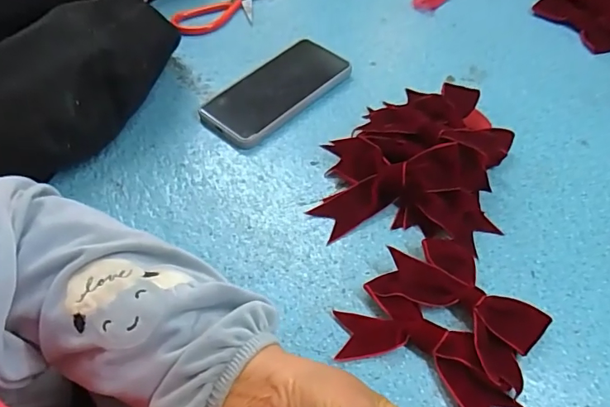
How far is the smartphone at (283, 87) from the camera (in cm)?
51.2
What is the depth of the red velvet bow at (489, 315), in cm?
37.3
